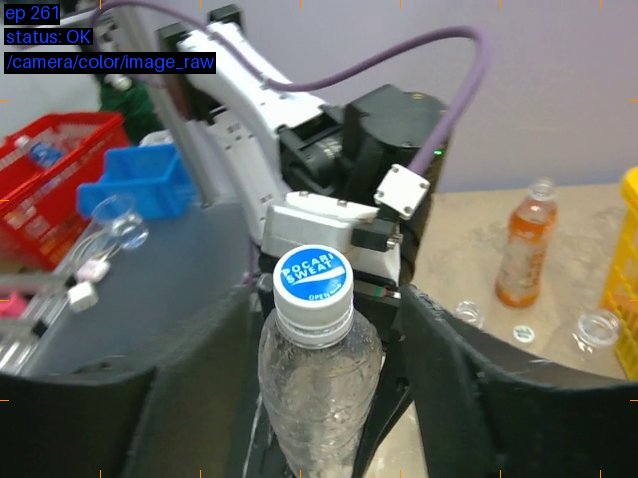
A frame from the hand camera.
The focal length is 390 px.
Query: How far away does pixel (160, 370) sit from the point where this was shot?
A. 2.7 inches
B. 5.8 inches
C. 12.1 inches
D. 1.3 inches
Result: A. 2.7 inches
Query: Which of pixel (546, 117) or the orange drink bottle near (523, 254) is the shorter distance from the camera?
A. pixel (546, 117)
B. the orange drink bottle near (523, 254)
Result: B. the orange drink bottle near (523, 254)
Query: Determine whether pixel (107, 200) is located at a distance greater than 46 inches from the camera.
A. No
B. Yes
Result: A. No
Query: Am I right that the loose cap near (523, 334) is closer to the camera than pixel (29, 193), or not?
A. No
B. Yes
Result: B. Yes
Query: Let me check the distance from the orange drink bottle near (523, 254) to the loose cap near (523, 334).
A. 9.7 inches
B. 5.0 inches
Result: B. 5.0 inches
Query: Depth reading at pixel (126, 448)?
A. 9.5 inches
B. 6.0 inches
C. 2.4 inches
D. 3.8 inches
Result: C. 2.4 inches
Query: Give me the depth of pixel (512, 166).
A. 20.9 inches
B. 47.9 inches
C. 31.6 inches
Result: C. 31.6 inches
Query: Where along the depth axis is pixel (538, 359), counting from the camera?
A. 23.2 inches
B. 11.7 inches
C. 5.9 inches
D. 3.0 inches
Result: D. 3.0 inches
